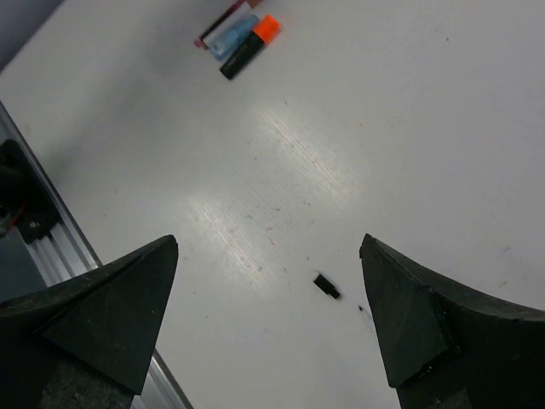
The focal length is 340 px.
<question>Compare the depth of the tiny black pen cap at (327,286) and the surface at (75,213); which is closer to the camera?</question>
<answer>The tiny black pen cap at (327,286)</answer>
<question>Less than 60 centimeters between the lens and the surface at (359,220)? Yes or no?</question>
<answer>Yes</answer>
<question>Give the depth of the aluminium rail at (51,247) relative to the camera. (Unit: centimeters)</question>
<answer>52.5 centimeters</answer>
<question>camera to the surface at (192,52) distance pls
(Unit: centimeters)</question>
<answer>52.0 centimeters</answer>
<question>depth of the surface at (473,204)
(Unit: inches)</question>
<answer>14.6 inches</answer>
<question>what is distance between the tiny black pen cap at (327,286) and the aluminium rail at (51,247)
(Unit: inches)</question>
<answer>17.3 inches</answer>
